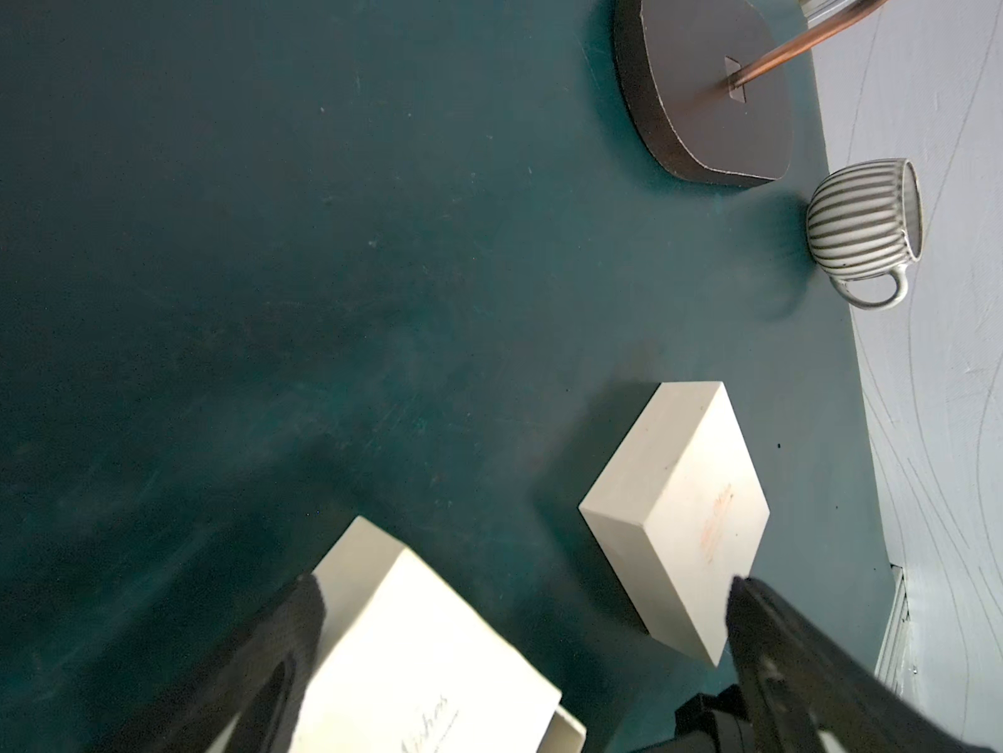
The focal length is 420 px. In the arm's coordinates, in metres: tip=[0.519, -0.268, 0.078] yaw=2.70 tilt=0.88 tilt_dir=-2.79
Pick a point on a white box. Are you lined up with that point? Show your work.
White box: pixel (673, 508)
Going straight down, the gripper lands at: (412, 545)
Error right in the image ≈ 0.100 m
Error up in the image ≈ 0.004 m
Image right, in the arm's axes = (cos(yaw), sin(yaw)) = (cos(2.70), sin(2.70)) = (-0.904, 0.427)
Image up, in the arm's axes = (-sin(yaw), cos(yaw)) = (-0.427, -0.904)
Move = error right × image right + error up × image up = 0.100 × (-0.904, 0.427) + 0.004 × (-0.427, -0.904) = (-0.092, 0.039) m
Target = tip + move = (0.519, -0.268) + (-0.092, 0.039) = (0.427, -0.229) m
Length of the move = √((-0.092)² + 0.039²) = 0.100 m
Lined up (within 0.02 m)? 0.100 ≥ 0.02, so no
